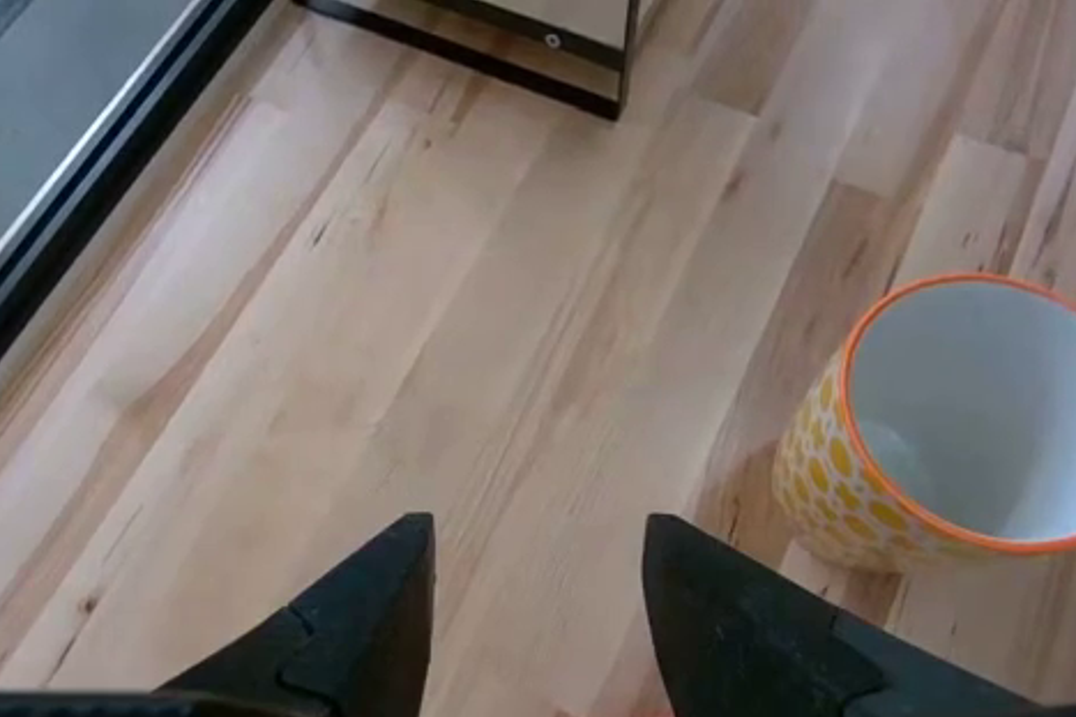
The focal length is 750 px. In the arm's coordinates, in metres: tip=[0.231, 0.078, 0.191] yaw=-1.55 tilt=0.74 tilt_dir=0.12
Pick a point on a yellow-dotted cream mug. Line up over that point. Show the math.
Yellow-dotted cream mug: at (971, 446)
Where the gripper would land: (554, 657)
Error right in the picture ≈ 0.157 m
Error up in the picture ≈ 0.071 m
Picture right, in the arm's axes = (cos(yaw), sin(yaw)) = (cos(-1.55), sin(-1.55)) = (0.021, -1.000)
Picture up, in the arm's axes = (-sin(yaw), cos(yaw)) = (1.000, 0.021)
Move = error right × picture right + error up × picture up = 0.157 × (0.021, -1.000) + 0.071 × (1.000, 0.021) = (0.074, -0.156) m
Target = tip + move = (0.231, 0.078) + (0.074, -0.156) = (0.305, -0.078) m
Distance to move = √(0.074² + (-0.156)²) = 0.173 m
Lined up to begin with (within 0.02 m)? 0.173 ≥ 0.02, so no
